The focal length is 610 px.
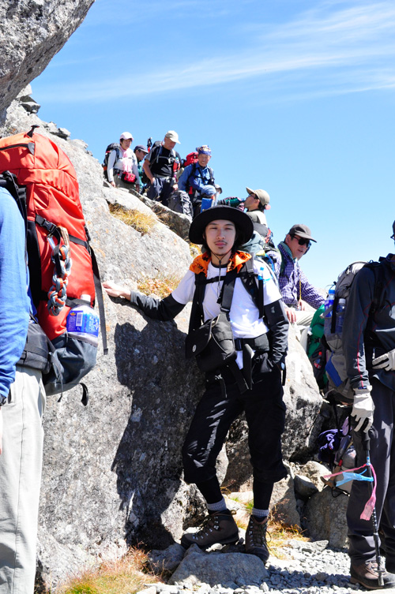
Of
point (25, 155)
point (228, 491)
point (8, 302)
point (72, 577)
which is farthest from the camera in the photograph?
point (228, 491)

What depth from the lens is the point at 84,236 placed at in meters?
4.48

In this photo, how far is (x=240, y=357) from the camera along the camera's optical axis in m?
6.46

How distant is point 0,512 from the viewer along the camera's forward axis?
3.55 metres

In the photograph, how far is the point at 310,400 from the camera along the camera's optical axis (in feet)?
27.5

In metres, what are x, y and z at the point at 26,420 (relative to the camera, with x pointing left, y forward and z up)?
(1.04, 3.70, -0.75)

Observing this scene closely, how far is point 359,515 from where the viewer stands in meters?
6.02

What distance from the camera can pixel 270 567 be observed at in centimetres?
657

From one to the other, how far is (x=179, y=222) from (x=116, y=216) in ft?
14.3

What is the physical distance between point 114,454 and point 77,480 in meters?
0.52

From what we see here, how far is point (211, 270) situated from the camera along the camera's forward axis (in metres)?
6.78

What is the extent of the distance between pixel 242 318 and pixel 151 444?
5.57ft

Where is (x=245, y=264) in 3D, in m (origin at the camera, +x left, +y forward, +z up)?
(-0.53, 6.72, 0.36)

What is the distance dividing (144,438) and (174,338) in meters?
1.25

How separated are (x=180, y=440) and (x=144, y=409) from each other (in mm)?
660

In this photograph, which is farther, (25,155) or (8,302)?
(25,155)

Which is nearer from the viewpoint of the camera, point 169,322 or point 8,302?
point 8,302

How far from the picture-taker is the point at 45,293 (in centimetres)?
408

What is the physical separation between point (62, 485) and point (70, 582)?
2.75 feet

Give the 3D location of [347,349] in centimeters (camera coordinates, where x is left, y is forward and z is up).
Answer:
(-153, 621, -54)

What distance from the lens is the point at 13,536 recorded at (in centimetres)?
357

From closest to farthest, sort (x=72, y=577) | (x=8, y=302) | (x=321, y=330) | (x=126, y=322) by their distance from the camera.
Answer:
(x=8, y=302)
(x=72, y=577)
(x=126, y=322)
(x=321, y=330)

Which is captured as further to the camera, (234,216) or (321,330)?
(321,330)
